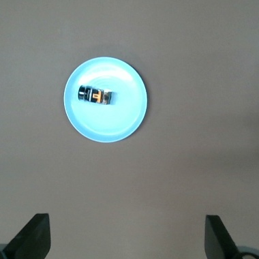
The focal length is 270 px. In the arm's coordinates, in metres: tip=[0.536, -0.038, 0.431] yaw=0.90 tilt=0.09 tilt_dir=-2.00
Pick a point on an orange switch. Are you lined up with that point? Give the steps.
Orange switch: pixel (96, 95)
Spot straight below the gripper: (156, 135)
Offset right in the image ~ -0.125 m
Offset up in the image ~ 0.093 m
Image right, in the arm's axes = (cos(yaw), sin(yaw)) = (cos(0.90), sin(0.90)) = (0.622, 0.783)
Image up, in the arm's axes = (-sin(yaw), cos(yaw)) = (-0.783, 0.622)
Move = offset right * image right + offset up * image up = -0.125 * (0.622, 0.783) + 0.093 * (-0.783, 0.622) = (-0.151, -0.040) m
New position = tip + move = (0.536, -0.038) + (-0.151, -0.040) = (0.385, -0.078) m
Length of the move = sqrt((-0.151)**2 + (-0.040)**2) = 0.156 m
Lined up (within 0.02 m)? 0.156 >= 0.02, so no
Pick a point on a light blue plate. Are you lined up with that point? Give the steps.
Light blue plate: pixel (115, 123)
Spot straight below the gripper: (156, 135)
Offset right in the image ~ -0.092 m
Offset up in the image ~ 0.031 m
Image right, in the arm's axes = (cos(yaw), sin(yaw)) = (cos(0.90), sin(0.90)) = (0.622, 0.783)
Image up, in the arm's axes = (-sin(yaw), cos(yaw)) = (-0.783, 0.622)
Move = offset right * image right + offset up * image up = -0.092 * (0.622, 0.783) + 0.031 * (-0.783, 0.622) = (-0.081, -0.053) m
New position = tip + move = (0.536, -0.038) + (-0.081, -0.053) = (0.455, -0.091) m
Length of the move = sqrt((-0.081)**2 + (-0.053)**2) = 0.097 m
Lined up (within 0.02 m)? 0.097 >= 0.02, so no
